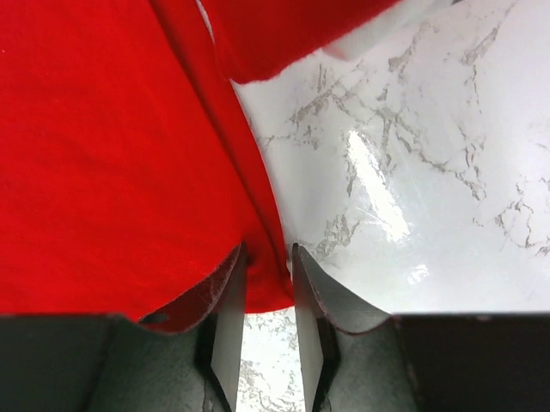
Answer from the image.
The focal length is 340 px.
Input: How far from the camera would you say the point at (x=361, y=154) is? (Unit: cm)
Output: 13.9 centimeters
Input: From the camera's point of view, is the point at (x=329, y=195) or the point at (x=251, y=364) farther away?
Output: The point at (x=251, y=364)
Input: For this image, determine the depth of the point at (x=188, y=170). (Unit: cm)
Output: 14.5 centimeters
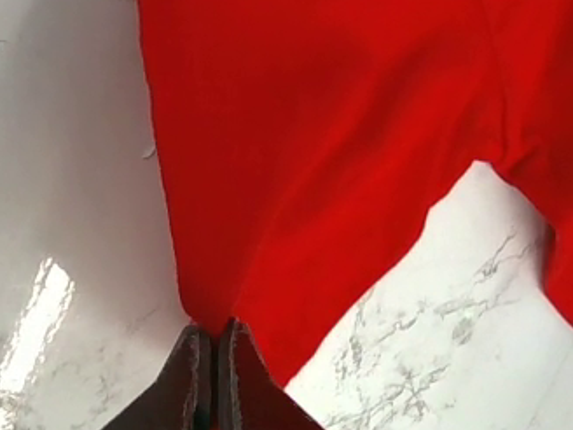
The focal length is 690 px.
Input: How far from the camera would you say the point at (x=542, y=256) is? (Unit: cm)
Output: 33.2 centimeters
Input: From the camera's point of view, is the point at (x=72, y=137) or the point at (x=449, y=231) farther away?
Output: The point at (x=449, y=231)
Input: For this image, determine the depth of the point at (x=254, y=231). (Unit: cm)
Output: 23.0 centimeters
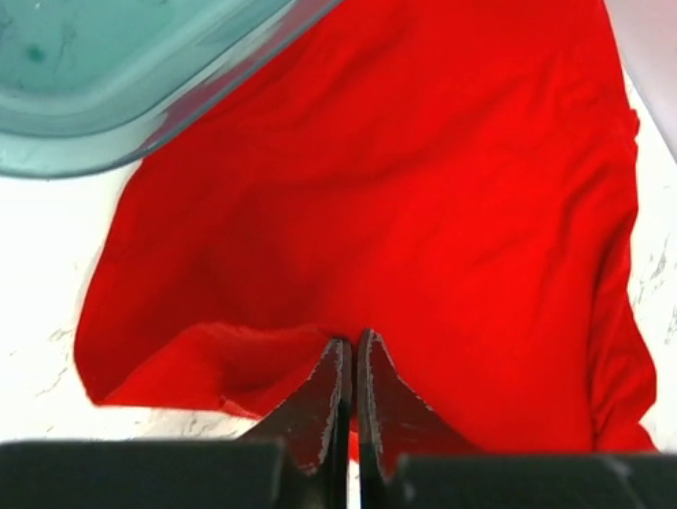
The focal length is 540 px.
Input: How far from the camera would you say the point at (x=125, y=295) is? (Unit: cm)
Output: 30.3 centimeters
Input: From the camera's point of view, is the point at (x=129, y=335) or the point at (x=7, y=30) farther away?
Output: The point at (x=129, y=335)
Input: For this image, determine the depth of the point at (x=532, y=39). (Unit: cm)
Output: 39.9 centimeters
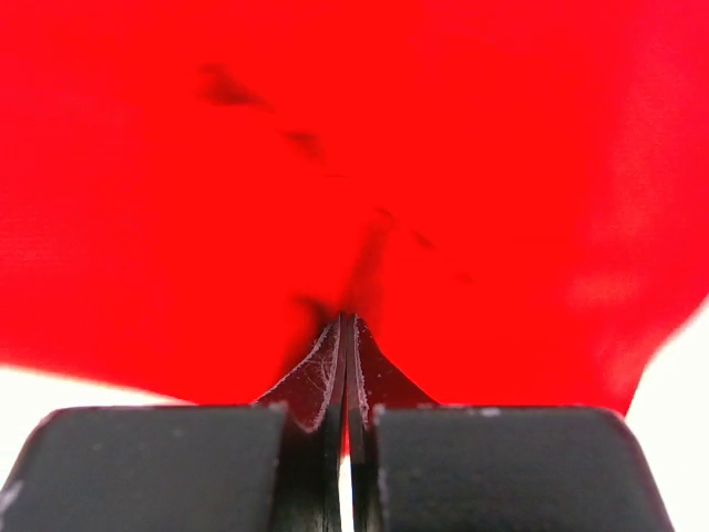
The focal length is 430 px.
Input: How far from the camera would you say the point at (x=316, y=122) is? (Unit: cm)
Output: 13.2 centimeters
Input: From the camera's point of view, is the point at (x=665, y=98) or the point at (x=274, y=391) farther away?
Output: The point at (x=665, y=98)
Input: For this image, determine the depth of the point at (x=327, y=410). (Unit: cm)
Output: 7.2 centimeters
